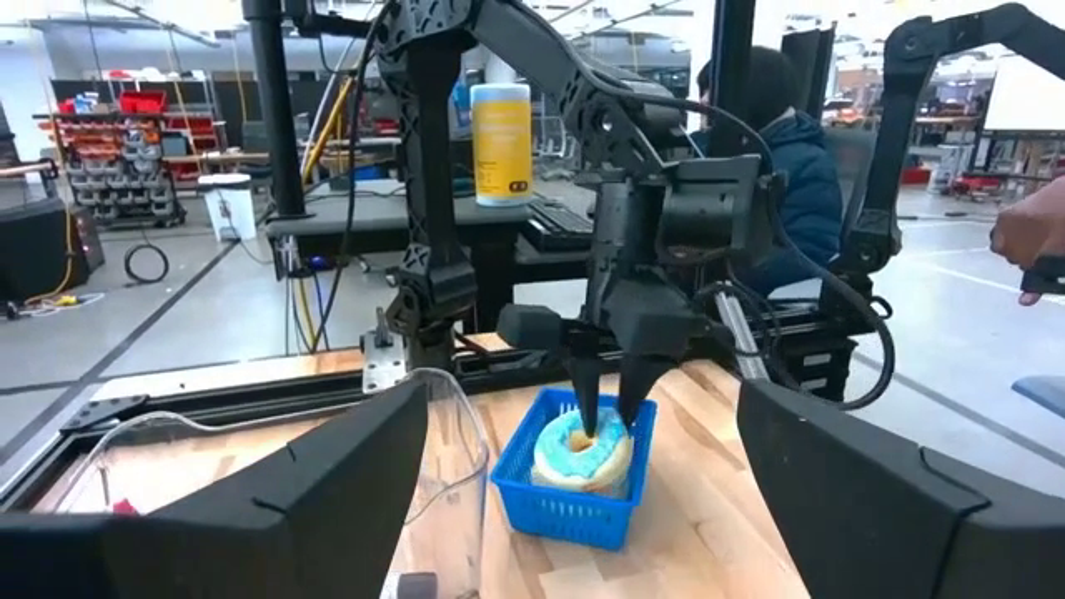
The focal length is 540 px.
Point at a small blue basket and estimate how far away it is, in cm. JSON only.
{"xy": [571, 516], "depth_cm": 40.1}
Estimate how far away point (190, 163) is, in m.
4.728
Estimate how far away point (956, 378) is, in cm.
228.0
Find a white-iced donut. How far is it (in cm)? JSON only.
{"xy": [578, 463], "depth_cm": 41.5}
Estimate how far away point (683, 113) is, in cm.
40.8
